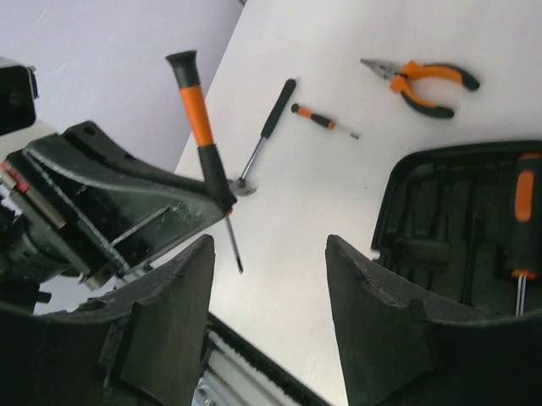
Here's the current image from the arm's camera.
Please identify which of the spot at pixel (329, 342) and the spot at pixel (499, 153) is nearest the camera.
A) the spot at pixel (499, 153)
B) the spot at pixel (329, 342)
=> A)
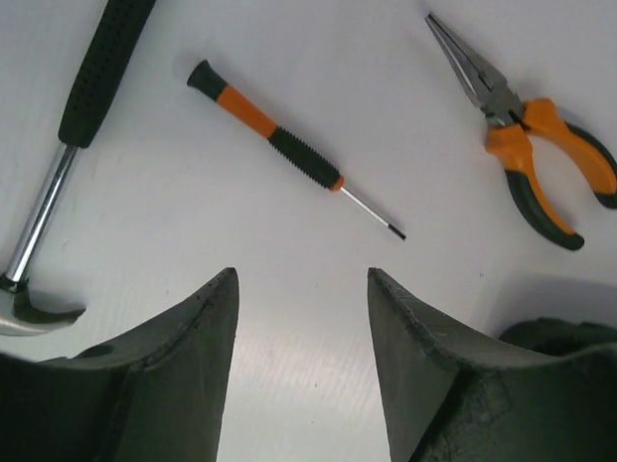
Please identify which of the spot at pixel (447, 290) and the spot at pixel (406, 33) is nearest the camera.
A) the spot at pixel (447, 290)
B) the spot at pixel (406, 33)
=> B)
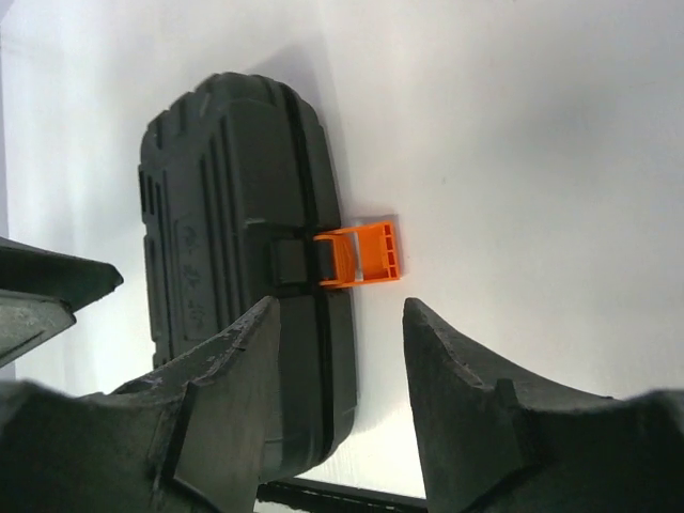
Please identify which of the spot at pixel (490, 203) and the spot at pixel (56, 248) is nearest the camera.
A) the spot at pixel (56, 248)
B) the spot at pixel (490, 203)
=> B)
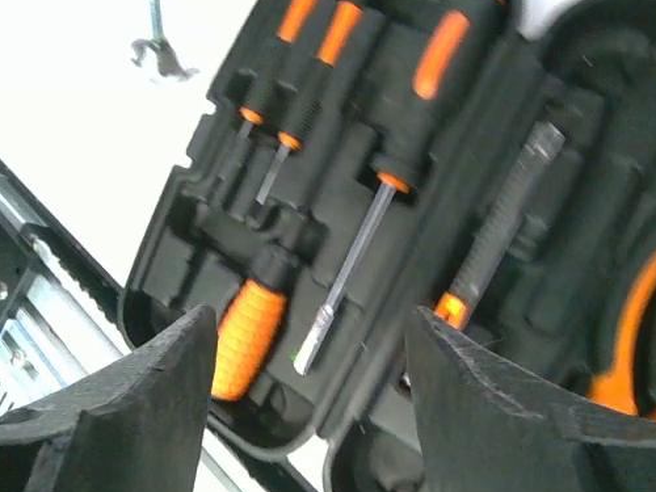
Please identify which of the spot at pixel (184, 66) and the spot at pixel (389, 194) is nearest the camera.
A) the spot at pixel (389, 194)
B) the spot at pixel (184, 66)
=> A)
